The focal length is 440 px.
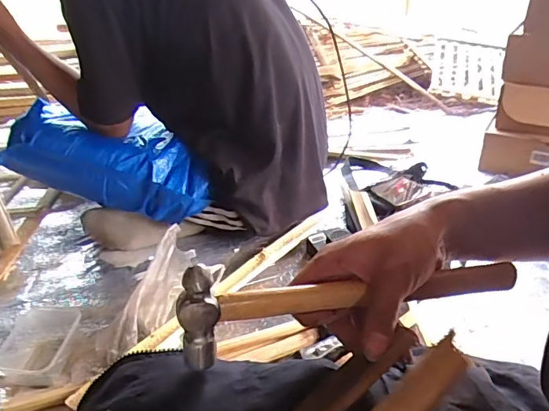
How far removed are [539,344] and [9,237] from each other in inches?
34.17

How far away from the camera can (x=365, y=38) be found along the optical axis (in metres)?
1.740

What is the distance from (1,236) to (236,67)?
20.72 inches

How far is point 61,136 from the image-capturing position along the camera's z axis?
29.89 inches

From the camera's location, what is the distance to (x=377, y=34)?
1.726m

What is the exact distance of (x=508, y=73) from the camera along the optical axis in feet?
3.032

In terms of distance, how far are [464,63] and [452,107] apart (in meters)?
0.246

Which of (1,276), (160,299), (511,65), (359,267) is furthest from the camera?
(511,65)

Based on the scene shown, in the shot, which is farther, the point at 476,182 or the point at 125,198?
the point at 476,182

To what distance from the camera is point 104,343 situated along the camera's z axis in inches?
24.12

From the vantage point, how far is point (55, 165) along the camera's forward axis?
0.750 meters

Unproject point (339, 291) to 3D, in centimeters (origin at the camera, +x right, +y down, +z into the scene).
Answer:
(4.9, 6.4, 32.9)

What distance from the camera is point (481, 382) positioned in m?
0.362

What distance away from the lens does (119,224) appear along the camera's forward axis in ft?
2.669

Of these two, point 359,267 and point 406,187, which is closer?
point 359,267

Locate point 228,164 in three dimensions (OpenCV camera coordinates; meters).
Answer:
(-0.077, -0.069, 0.732)

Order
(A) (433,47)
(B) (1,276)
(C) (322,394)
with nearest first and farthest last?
(C) (322,394) < (B) (1,276) < (A) (433,47)

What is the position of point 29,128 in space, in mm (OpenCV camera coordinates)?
(-418, -132, 751)

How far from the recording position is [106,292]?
71.6 centimetres

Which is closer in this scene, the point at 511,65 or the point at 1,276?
the point at 1,276

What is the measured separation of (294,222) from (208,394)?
52.7 centimetres

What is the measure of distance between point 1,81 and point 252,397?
64.67 inches

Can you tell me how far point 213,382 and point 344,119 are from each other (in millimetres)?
1234
